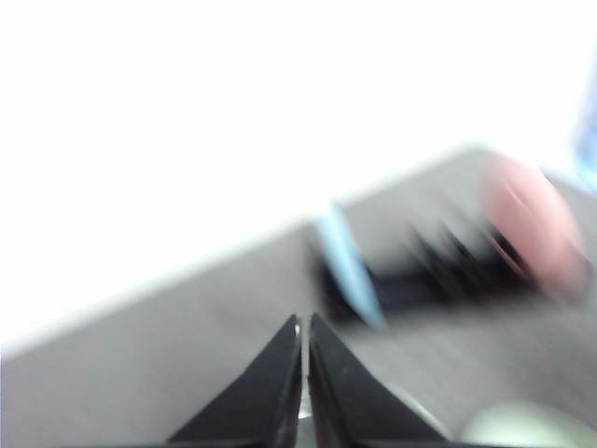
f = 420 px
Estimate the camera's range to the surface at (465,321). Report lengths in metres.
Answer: 0.665
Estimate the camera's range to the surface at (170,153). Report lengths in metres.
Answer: 0.651
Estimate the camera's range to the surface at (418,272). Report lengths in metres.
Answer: 0.738
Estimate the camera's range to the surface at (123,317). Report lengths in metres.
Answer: 0.697
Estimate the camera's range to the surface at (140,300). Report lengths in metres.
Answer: 0.727
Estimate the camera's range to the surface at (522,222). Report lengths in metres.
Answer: 0.624
